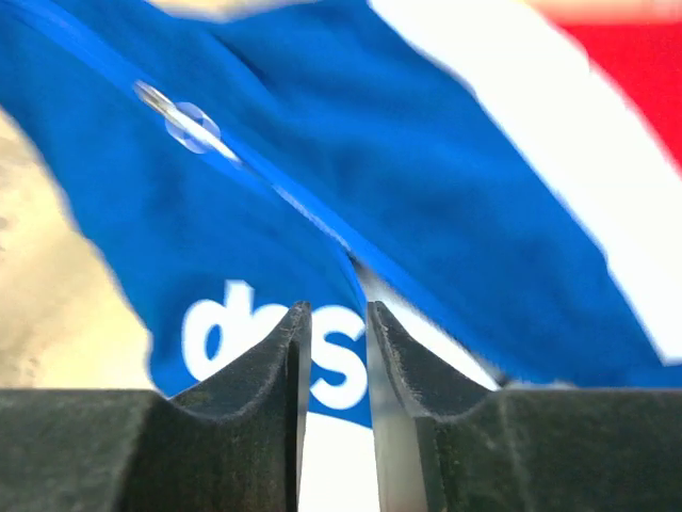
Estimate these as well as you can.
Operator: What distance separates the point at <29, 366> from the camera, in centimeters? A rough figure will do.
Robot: 32 centimeters
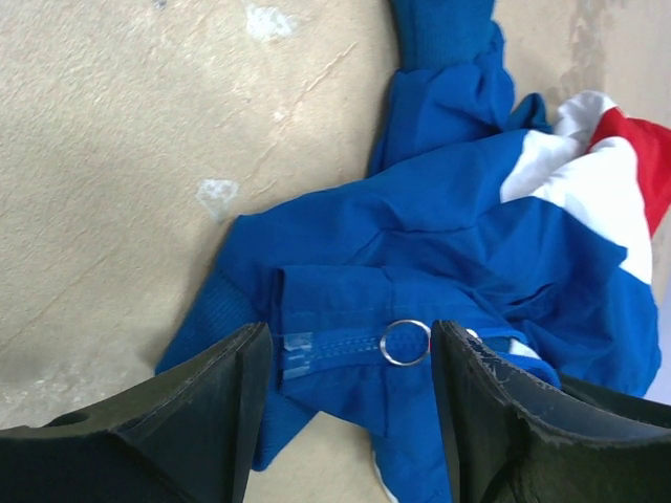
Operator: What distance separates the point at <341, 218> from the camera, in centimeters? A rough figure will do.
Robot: 18 centimeters
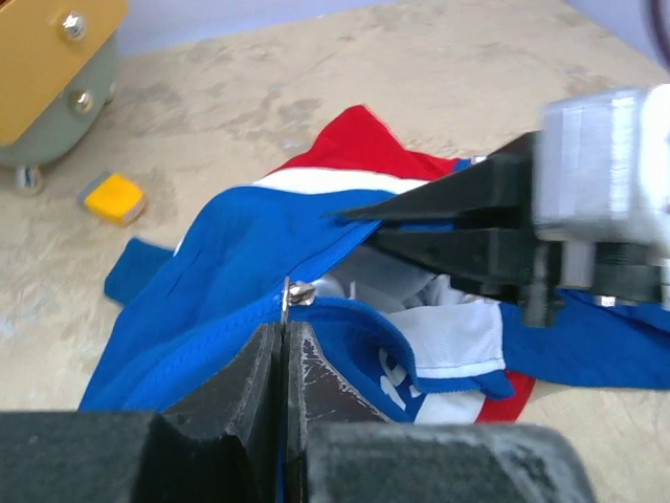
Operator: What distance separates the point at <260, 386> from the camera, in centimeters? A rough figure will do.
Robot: 9 centimeters
